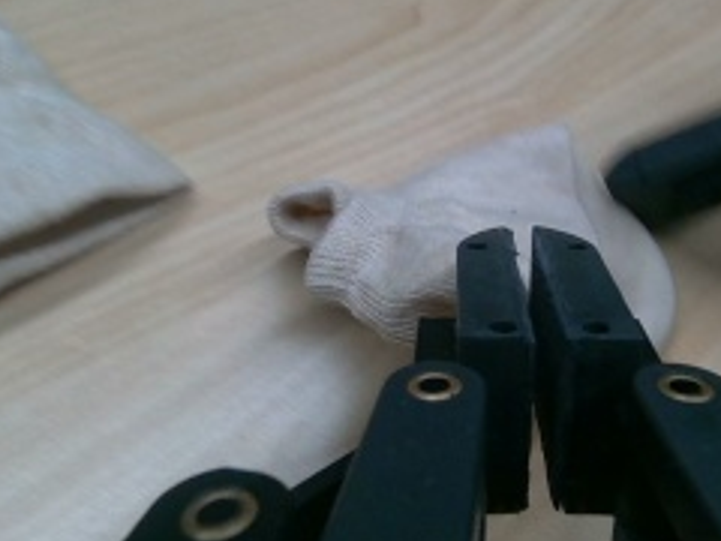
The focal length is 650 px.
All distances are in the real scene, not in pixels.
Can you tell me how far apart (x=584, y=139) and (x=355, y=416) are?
0.128m

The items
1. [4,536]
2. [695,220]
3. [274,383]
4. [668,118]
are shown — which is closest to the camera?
[4,536]

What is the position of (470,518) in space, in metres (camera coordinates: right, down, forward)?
(0.009, 0.020, 0.051)

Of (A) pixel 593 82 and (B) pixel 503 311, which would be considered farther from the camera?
(A) pixel 593 82

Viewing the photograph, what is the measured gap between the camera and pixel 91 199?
0.557 feet

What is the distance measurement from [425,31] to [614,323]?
21.1 cm

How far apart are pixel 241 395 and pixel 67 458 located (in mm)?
36

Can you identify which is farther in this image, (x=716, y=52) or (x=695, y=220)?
(x=716, y=52)

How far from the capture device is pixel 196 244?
0.183 metres

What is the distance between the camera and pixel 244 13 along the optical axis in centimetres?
25.4

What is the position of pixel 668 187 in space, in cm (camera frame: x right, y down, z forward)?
(8.4, -2.2, 16.7)

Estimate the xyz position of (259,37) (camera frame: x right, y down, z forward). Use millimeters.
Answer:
(-36, -86, 244)

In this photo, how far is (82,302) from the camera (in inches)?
6.70

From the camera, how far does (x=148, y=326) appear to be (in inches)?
6.55

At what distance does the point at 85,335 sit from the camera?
0.164m

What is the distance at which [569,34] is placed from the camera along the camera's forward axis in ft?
0.849

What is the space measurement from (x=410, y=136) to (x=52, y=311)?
0.114 metres

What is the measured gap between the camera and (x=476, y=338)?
0.219 ft

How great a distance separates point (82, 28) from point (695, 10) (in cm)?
25.6

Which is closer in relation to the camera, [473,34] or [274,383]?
[274,383]

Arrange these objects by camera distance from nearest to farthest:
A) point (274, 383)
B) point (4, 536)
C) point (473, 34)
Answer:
point (4, 536), point (274, 383), point (473, 34)

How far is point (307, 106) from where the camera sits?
22.1cm

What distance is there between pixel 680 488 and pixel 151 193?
0.158 metres
